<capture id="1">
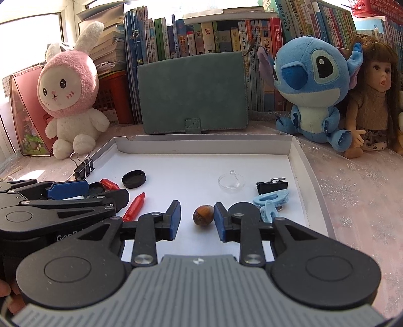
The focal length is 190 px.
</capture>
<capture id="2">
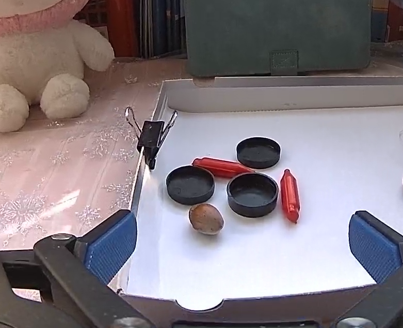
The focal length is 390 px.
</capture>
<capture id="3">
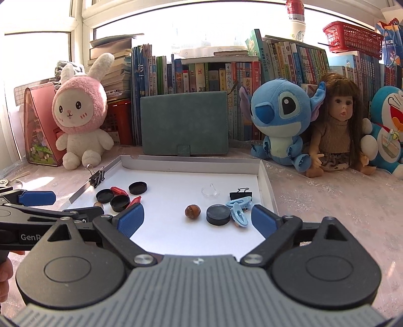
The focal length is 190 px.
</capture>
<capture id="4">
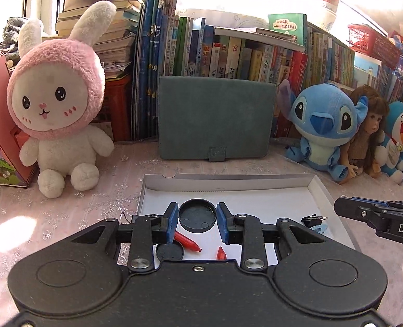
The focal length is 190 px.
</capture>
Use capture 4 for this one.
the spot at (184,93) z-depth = 31 centimetres.
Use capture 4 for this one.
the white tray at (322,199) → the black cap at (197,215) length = 25 centimetres.
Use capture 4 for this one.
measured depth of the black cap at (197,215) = 16 centimetres.
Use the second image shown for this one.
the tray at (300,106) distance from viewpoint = 35 centimetres.
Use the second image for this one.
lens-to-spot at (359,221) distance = 13 centimetres.
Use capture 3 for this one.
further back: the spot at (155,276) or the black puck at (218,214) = The black puck at (218,214).
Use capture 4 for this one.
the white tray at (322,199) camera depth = 29 centimetres.
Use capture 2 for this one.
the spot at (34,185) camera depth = 28 centimetres.
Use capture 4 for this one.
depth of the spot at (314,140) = 35 centimetres.
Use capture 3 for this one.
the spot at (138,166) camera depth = 39 centimetres.
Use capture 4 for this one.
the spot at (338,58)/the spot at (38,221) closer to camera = The spot at (38,221).
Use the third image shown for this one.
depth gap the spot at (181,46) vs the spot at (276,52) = 19 centimetres.
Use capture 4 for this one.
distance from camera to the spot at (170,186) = 29 centimetres.
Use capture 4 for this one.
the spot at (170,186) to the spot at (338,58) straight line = 55 centimetres.
